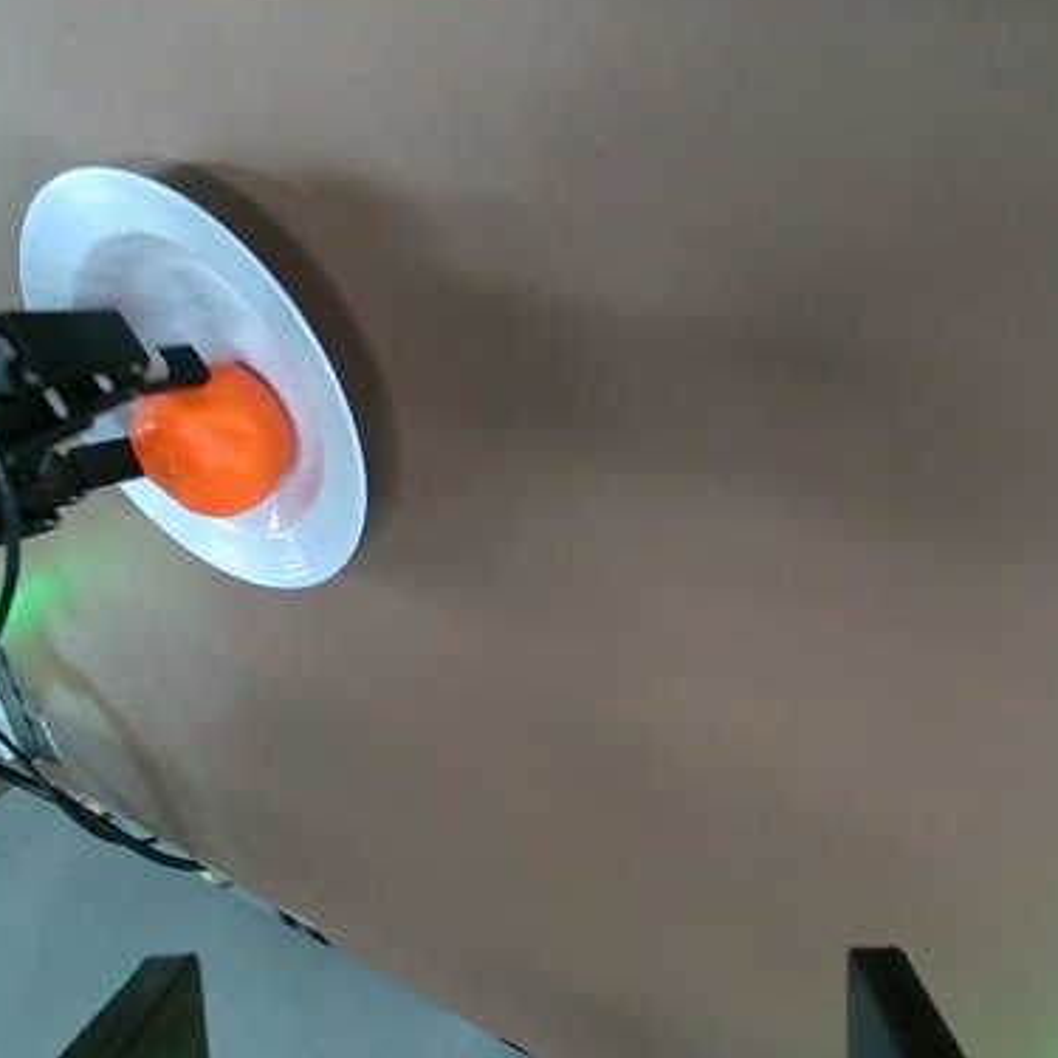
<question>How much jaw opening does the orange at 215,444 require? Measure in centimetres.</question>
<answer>It's about 7.0 cm across.</answer>
